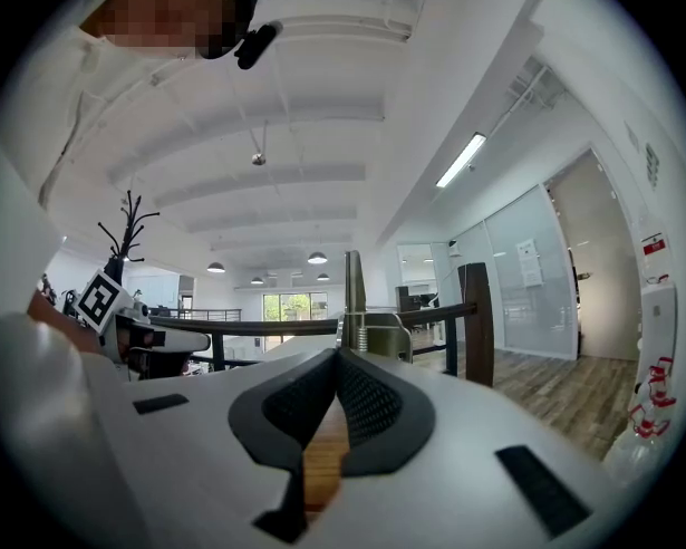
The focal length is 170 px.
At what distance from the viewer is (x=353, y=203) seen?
14.308ft

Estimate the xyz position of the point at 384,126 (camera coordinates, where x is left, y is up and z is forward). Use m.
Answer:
(-0.607, 2.150, 1.919)

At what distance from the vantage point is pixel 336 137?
7.611 feet

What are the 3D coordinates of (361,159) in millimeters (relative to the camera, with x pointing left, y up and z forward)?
(-371, 2237, 2847)

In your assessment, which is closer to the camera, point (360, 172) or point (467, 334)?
point (467, 334)

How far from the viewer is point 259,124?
5.955 ft

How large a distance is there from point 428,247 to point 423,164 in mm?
3059

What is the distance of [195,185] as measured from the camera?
278.2cm

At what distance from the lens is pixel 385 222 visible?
2.477m

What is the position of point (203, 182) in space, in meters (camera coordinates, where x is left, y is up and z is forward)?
(3.082, 2.000, 2.766)

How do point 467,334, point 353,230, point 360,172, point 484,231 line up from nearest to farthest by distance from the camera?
point 467,334
point 484,231
point 360,172
point 353,230

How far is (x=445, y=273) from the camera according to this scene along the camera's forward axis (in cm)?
363.2

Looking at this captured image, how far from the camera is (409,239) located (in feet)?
12.262

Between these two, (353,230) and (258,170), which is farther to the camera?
(353,230)

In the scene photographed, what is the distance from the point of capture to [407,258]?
4.030 m

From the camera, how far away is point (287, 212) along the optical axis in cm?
427.9

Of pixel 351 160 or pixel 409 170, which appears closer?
pixel 409 170

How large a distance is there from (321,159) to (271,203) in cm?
190.8

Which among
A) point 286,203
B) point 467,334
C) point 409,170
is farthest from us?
point 286,203

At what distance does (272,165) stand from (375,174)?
200.1 cm

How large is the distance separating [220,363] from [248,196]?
3.998 metres

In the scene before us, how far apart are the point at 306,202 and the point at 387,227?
2.609 meters

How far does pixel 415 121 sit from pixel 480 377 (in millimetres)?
2245
